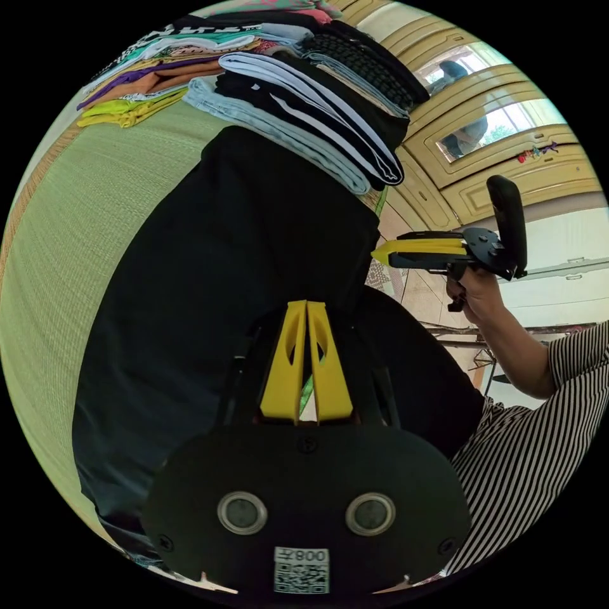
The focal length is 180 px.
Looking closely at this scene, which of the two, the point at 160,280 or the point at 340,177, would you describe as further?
the point at 340,177

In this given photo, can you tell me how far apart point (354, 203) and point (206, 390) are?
32.2 cm

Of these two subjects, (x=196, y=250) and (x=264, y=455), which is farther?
(x=196, y=250)

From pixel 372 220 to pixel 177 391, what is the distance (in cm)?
35.1

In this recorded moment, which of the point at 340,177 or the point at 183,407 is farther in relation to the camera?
the point at 340,177

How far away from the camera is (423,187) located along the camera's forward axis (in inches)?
32.82

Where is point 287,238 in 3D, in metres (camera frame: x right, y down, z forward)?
(-0.021, -0.086, 0.205)

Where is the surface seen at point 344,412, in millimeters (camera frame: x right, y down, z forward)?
(15, 40, 62)

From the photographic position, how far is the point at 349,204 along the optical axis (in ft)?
0.788

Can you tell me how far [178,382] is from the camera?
0.153 meters

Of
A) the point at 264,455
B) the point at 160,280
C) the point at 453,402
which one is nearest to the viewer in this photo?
the point at 264,455

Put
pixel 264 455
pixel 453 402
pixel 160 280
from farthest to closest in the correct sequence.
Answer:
pixel 453 402 > pixel 160 280 > pixel 264 455

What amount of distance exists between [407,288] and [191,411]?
1306mm

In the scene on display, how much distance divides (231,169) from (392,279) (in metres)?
1.089

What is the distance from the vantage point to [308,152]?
0.214 meters

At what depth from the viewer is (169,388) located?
0.489 feet

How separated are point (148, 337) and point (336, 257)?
244mm

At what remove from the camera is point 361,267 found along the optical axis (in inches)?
9.48

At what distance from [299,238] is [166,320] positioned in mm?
179

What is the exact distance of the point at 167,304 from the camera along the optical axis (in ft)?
0.501

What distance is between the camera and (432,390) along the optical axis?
0.204 m

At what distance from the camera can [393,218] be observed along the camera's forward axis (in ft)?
3.709

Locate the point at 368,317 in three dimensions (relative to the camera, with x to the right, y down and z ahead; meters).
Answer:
(0.085, 0.010, 0.230)
